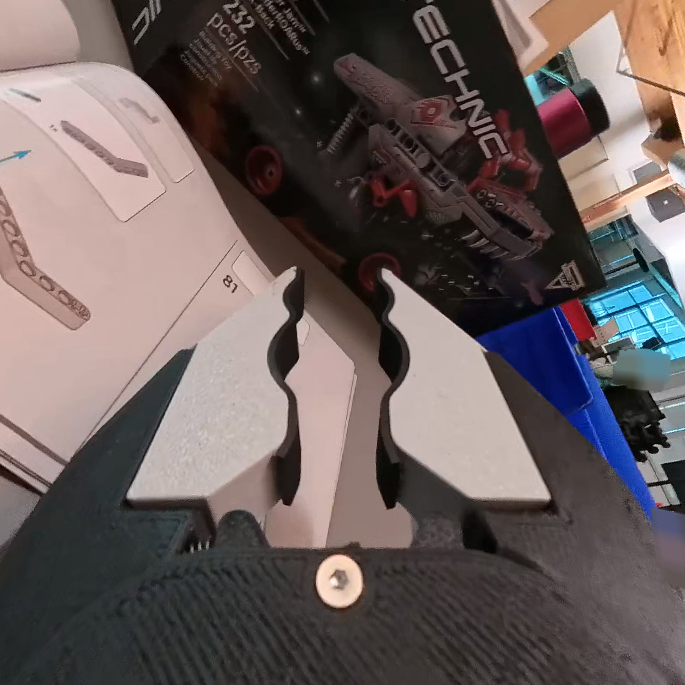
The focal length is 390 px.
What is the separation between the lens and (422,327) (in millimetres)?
101

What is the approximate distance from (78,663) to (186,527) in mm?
18

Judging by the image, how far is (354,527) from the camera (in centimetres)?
18.5

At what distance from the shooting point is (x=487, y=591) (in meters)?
0.052

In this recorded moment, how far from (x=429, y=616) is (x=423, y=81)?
0.190 metres

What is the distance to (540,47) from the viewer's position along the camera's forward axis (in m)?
0.136

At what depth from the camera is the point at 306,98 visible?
0.172m

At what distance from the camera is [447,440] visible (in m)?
0.074

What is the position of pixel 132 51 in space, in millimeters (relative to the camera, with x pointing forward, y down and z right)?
(170, -136, -97)

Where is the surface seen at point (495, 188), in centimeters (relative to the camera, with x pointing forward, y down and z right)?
(20.4, -8.4, 8.3)

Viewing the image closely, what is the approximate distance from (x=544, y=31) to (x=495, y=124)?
15.7cm

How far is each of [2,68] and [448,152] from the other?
6.93 inches

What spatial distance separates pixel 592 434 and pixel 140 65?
0.447m

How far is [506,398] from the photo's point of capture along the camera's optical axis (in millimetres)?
83

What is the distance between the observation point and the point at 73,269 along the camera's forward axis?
0.109 m

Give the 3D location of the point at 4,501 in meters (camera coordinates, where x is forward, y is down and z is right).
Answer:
(0.090, 0.034, -0.074)

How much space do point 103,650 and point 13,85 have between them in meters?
0.143

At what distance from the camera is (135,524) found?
0.062m
